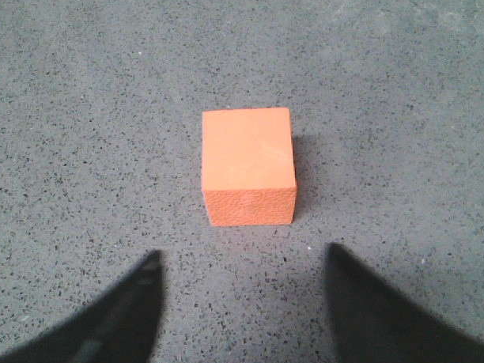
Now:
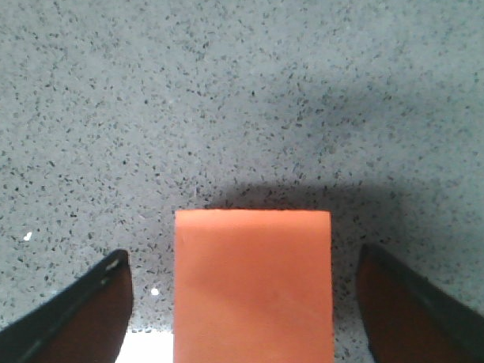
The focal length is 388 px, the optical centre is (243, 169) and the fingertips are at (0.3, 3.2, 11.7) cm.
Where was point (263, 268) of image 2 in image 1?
[252, 134]
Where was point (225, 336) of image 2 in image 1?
[231, 166]
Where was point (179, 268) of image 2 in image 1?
[204, 137]
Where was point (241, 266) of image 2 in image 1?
[239, 134]
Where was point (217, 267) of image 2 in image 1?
[226, 135]
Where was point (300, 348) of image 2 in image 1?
[274, 169]
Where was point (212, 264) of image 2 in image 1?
[223, 134]
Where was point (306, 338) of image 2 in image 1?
[278, 165]
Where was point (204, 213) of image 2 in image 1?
[218, 112]
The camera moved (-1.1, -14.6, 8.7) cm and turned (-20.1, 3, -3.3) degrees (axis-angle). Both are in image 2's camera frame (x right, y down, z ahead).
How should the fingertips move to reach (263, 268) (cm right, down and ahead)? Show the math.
Match in image 1: (252, 134)
Lens distortion: small
Without the rotation = (252, 134) rotated by (20.1, -3, 3.3) degrees = (238, -14)
Parallax in y = -14 - 268 = -282 px
Pixels from centre = -14 - 169 = -183 px
Depth = (focal length · move down - pixels from centre · move ahead) / parallax = (388 · (-14.6) - (-183) · 8.7) / (-282) = (-5664.8 - (-1592.1)) / (-282) = -4072.7 / (-282) = 14.4 cm
Right of the camera = (x - centre x) · depth / focal length = (263 - 243) · 14.4 / 388 = 0.7 cm
Down from the camera = (y - centre y) · depth / focal length = (268 - 169) · 14.4 / 388 = 3.7 cm
Offset = (right, down, depth) - fingertips = (0.7, 3.7, 14.4) - (0.3, 3.2, 11.7) = (0.4, 0.5, 2.7) cm
If I closed now, would that point be between the fingertips? no
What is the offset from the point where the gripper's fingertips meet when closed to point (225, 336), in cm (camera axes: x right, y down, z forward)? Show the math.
Match in image 1: (231, 166)
Lens distortion: small
Without the rotation = (231, 166) rotated by (20.1, -3, 3.3) degrees = (213, 22)
Parallax in y = 22 - 336 = -314 px
Pixels from centre = 22 - 169 = -147 px
Depth = (focal length · move down - pixels from centre · move ahead) / parallax = (388 · (-14.6) - (-147) · 8.7) / (-314) = (-5664.8 - (-1278.9)) / (-314) = -4385.9 / (-314) = 14.0 cm
Right of the camera = (x - centre x) · depth / focal length = (225 - 243) · 14.0 / 388 = -0.6 cm
Down from the camera = (y - centre y) · depth / focal length = (336 - 169) · 14.0 / 388 = 6.0 cm
Offset = (right, down, depth) - fingertips = (-0.6, 6.0, 14.0) - (0.3, 3.2, 11.7) = (-0.9, 2.8, 2.3) cm
If I closed now, would that point be between the fingertips? no
